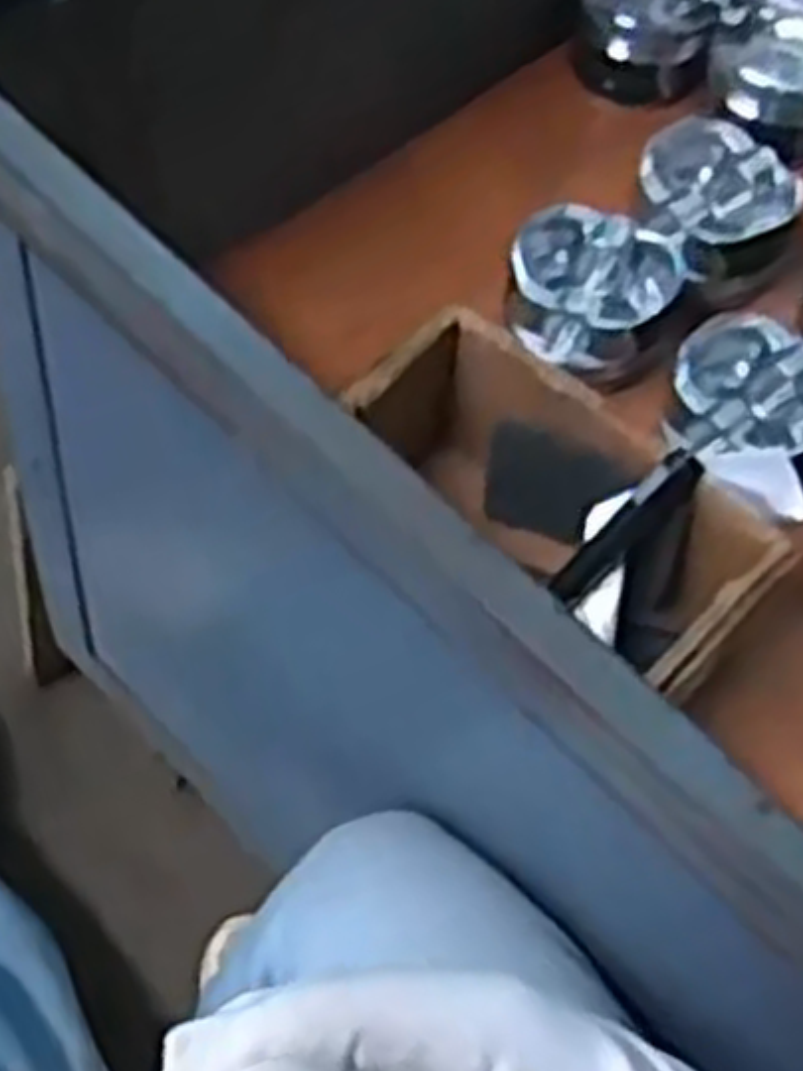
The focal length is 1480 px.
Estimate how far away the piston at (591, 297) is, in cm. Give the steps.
Endpoints: (506, 301), (696, 301)
Physical span ≈ 9.9 cm
Apparent span = 696 - 506 = 190 px
Distance = focal length × physical span / apparent span = 1480 × 9.9 / 190 = 77.1 cm
